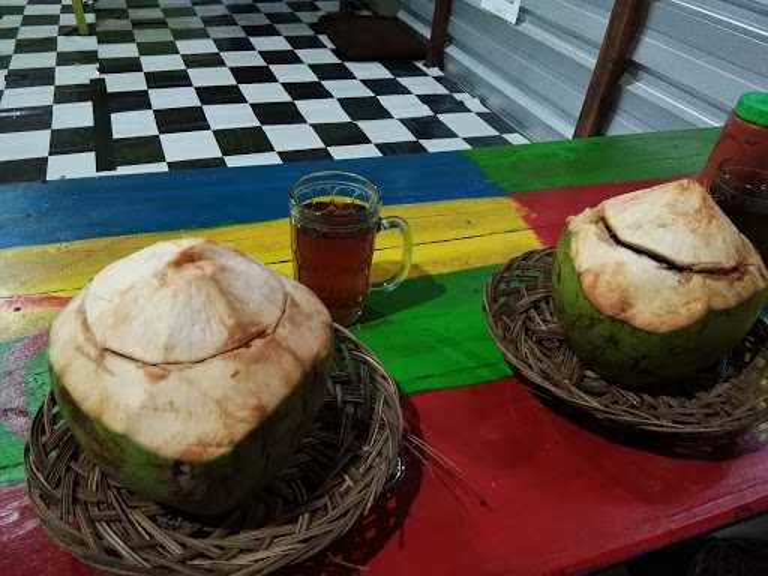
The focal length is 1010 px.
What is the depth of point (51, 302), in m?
0.833
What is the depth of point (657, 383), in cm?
75.7
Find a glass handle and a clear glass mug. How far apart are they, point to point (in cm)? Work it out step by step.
Glass handle: pixel (405, 252), depth ≈ 86.5 cm
Clear glass mug: pixel (341, 240), depth ≈ 80.0 cm
Gap in the image plane ≈ 5.3 cm
Depth gap = 86.5 - 80.0 = 6.5 cm
Total distance = √(gap in the image plane² + depth gap²) = √(5.3² + 6.5²) = 8.4 cm
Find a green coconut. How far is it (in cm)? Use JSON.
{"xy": [191, 371], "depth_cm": 61.6}
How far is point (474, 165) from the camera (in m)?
1.103
